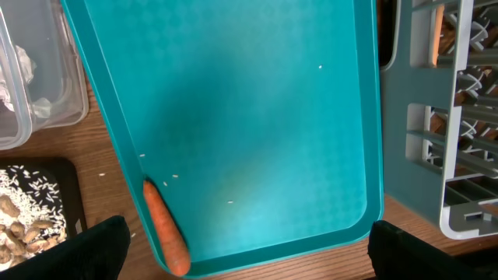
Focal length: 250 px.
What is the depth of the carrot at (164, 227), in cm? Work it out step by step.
Physical size ≈ 2.2 cm
Edges: (156, 230), (174, 224)
Size in pixels = √((174 - 156)² + (230 - 224)²) = 19 px
Distance = focal length · physical size / size in pixels = 250 · 2.2 / 19 = 28.9 cm
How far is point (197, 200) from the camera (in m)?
0.316
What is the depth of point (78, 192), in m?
0.298
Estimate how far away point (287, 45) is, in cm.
27.4
